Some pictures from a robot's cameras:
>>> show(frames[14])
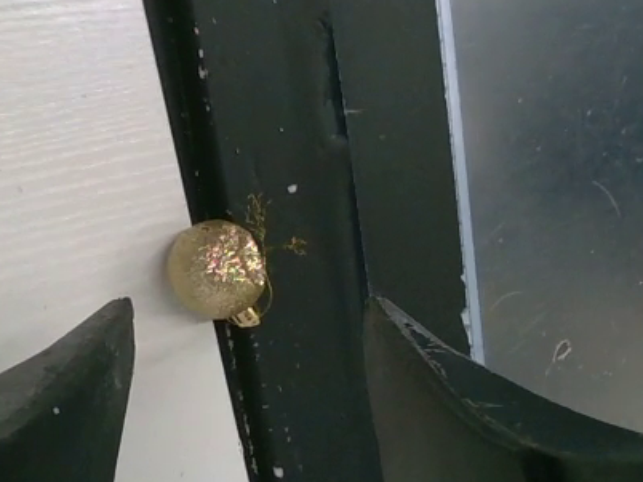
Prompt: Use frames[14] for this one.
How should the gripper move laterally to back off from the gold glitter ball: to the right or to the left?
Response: right

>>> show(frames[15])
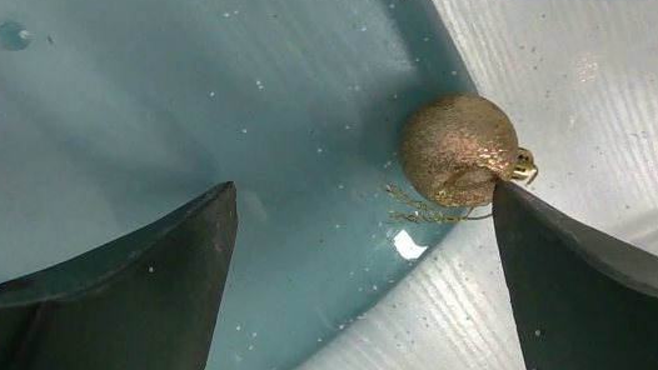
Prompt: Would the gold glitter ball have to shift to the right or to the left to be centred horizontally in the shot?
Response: left

